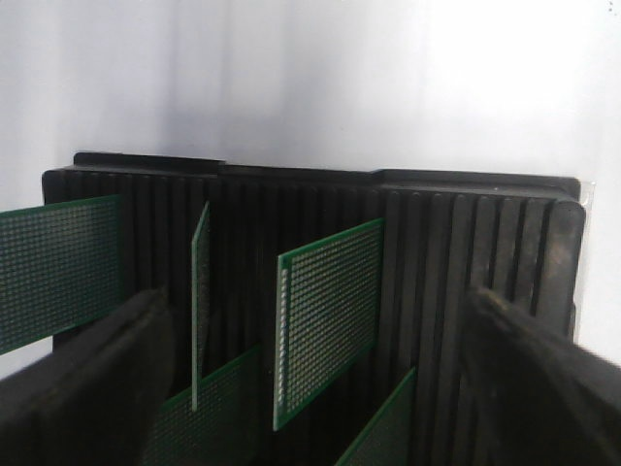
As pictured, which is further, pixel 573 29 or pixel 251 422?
pixel 251 422

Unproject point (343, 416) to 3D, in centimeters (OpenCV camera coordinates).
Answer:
(1.6, 10.3, 24.5)

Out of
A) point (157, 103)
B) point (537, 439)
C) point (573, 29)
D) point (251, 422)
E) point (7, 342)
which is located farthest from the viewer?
point (157, 103)

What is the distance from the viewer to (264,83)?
25.6 centimetres

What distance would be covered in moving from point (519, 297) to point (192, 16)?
8.62 inches

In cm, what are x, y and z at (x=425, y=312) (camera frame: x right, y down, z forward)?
(5.5, 4.7, 22.9)

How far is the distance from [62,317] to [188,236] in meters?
0.07

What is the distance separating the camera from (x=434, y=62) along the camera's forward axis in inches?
9.36

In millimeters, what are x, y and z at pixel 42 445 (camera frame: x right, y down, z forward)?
(-37, 32, 66)

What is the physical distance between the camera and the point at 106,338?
0.09 metres

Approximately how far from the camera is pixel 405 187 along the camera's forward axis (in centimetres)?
22.6

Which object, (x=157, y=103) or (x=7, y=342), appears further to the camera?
(x=157, y=103)

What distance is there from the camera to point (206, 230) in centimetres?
22.3

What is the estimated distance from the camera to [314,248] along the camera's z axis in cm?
17.7

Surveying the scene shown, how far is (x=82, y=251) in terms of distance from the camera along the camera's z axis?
0.23 m

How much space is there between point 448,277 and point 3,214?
190 millimetres

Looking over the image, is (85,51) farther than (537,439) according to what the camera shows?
Yes

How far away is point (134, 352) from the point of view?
0.297 ft

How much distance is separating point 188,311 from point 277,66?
13.7 cm

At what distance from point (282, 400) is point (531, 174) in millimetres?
162

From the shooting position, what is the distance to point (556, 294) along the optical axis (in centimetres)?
21.4

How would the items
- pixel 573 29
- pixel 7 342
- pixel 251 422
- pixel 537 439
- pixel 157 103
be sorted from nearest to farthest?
pixel 537 439, pixel 7 342, pixel 573 29, pixel 251 422, pixel 157 103

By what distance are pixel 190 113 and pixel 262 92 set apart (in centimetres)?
4.3
